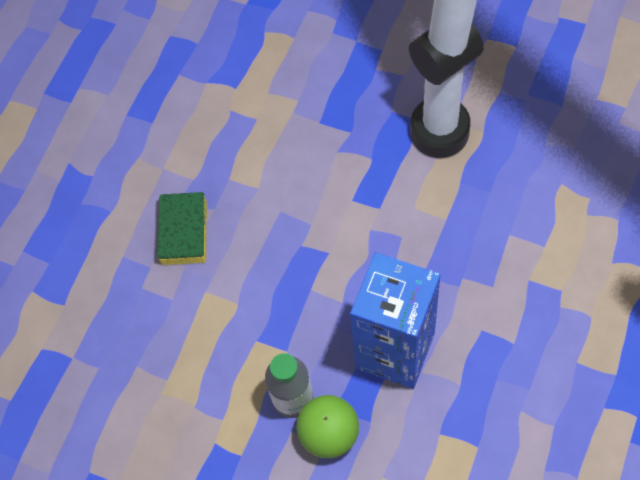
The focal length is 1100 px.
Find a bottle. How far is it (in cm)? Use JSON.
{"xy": [288, 384], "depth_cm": 123.1}
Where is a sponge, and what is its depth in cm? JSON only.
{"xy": [182, 228], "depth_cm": 140.7}
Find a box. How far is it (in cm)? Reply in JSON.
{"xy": [394, 319], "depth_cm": 116.2}
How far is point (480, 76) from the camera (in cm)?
150.4
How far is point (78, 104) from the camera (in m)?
1.525
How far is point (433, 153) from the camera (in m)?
1.443
